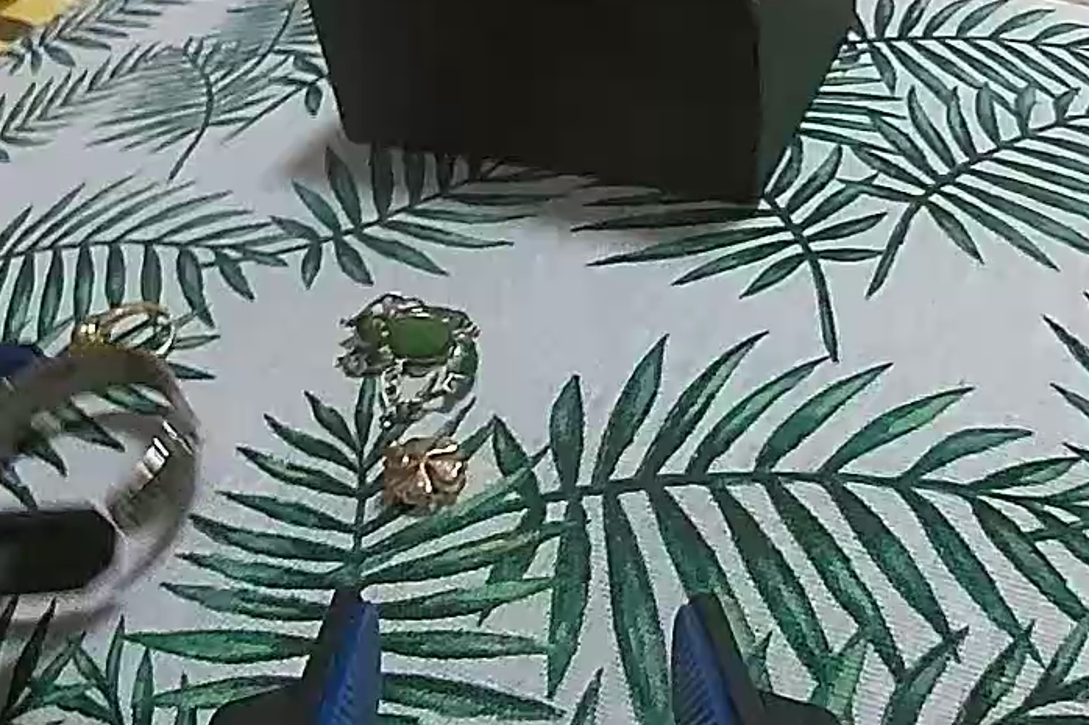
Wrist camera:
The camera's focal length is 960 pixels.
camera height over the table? 13.4 centimetres
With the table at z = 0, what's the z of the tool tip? 1.9 centimetres
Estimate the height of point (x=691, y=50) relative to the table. 4.1 centimetres
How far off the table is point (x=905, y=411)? 0.0 centimetres
